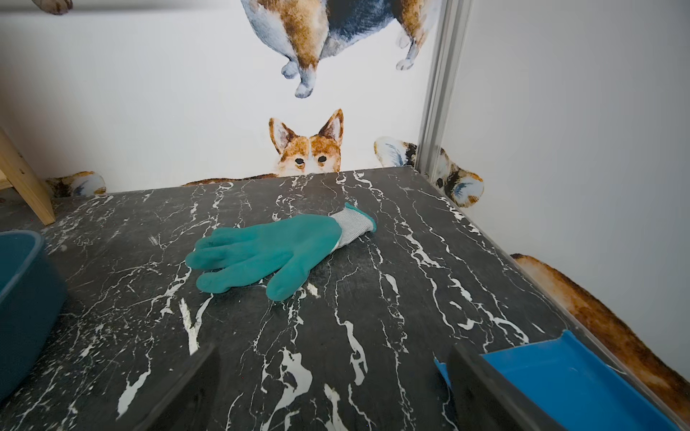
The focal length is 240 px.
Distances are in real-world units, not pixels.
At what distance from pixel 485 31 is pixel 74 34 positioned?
2.013 ft

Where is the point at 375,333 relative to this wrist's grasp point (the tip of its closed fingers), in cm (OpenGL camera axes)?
(3.7, -4.8, -12.5)

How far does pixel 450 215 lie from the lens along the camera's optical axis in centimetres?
36.3

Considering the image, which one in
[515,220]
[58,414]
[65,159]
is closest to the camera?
[58,414]

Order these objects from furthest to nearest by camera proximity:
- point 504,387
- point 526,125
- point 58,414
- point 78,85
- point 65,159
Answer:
point 65,159 → point 78,85 → point 526,125 → point 58,414 → point 504,387

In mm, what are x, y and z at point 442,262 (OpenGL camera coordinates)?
(130, -49, -289)

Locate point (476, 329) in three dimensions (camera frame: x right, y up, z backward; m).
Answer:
(0.130, -0.095, -0.221)

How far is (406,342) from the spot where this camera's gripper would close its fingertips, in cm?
14.3

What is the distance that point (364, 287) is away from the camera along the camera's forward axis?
0.261 metres

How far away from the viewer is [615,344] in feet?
0.822

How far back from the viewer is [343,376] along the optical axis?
0.193 m

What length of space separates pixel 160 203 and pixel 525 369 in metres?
0.518

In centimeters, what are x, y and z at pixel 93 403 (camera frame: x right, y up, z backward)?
(-18.1, -13.1, -18.1)

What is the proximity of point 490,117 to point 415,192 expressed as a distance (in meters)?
0.152

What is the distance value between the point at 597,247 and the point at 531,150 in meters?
0.128

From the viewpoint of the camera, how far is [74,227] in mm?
361

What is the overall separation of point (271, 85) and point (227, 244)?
28.7 cm

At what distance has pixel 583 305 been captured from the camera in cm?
27.6

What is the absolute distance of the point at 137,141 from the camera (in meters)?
0.442

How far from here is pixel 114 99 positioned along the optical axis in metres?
0.405

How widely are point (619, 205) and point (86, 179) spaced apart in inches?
31.19

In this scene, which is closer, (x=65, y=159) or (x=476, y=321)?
(x=476, y=321)

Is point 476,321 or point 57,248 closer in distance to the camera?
point 476,321

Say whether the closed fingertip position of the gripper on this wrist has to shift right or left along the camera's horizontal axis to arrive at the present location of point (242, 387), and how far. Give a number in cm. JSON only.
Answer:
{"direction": "left", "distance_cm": 7.3}

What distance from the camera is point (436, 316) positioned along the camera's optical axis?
23.2cm

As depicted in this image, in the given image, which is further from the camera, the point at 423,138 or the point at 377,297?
the point at 423,138

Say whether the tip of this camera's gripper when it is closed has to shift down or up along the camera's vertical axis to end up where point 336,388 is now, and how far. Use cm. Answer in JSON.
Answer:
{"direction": "down", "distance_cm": 7.2}
